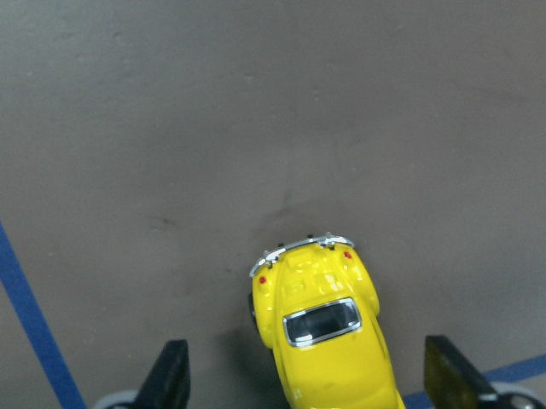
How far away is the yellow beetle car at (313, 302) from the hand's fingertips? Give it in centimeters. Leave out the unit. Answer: 3.5
